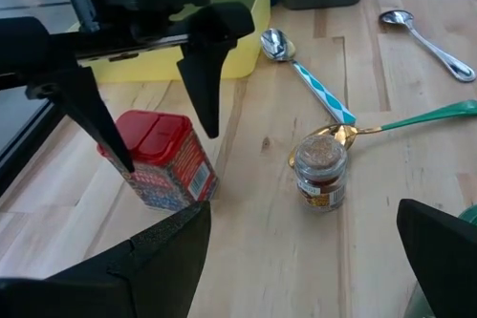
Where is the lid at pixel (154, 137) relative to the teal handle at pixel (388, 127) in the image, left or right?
left
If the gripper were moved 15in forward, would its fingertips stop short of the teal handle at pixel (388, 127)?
no
